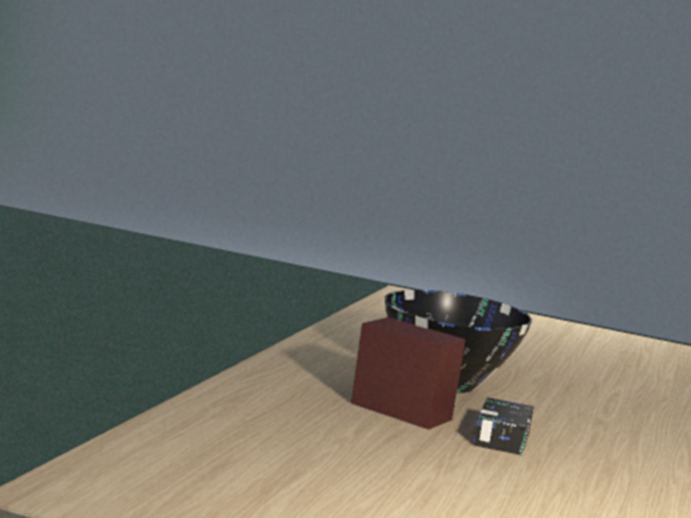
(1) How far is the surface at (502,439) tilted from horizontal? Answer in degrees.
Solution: About 90°.
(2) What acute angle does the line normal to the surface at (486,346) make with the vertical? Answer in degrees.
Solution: About 67°.
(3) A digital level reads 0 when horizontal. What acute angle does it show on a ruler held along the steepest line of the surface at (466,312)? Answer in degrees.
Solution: About 68°.
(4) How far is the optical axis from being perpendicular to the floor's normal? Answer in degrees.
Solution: About 11°.
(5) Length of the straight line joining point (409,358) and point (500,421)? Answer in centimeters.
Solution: About 11.1cm.
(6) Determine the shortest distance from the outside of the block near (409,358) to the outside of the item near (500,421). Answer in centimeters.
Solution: About 3.0cm.
